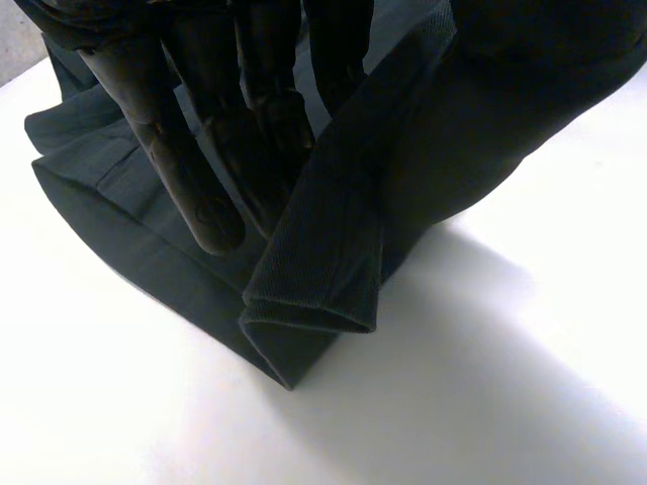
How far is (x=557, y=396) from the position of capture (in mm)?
152

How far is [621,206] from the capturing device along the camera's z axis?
19.5cm

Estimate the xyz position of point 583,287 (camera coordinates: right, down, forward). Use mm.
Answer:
(115, 19, 175)

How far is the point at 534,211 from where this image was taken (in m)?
0.201

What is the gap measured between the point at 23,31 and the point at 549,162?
74.6 cm

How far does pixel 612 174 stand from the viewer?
20.6 centimetres

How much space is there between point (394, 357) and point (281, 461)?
0.202ft

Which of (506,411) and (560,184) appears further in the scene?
(560,184)

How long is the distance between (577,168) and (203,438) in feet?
0.750

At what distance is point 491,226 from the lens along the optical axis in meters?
0.200

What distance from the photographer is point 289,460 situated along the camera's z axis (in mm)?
154

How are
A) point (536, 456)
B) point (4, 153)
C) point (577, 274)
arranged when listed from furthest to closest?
point (4, 153) > point (577, 274) > point (536, 456)

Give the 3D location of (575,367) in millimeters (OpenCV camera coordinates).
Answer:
(100, 49, 157)

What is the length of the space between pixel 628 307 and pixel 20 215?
1.164 feet

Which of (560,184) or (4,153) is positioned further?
(4,153)

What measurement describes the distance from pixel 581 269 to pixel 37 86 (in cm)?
64.0

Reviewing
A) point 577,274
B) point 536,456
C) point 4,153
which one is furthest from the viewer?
point 4,153

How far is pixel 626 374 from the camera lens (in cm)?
15.4

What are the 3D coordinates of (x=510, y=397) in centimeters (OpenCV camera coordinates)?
(7.3, 5.9, 15.4)

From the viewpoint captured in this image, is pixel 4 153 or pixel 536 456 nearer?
pixel 536 456

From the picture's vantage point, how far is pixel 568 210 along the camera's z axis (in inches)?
7.81

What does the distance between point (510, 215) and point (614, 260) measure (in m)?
0.049

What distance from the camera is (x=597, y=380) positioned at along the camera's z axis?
0.154m
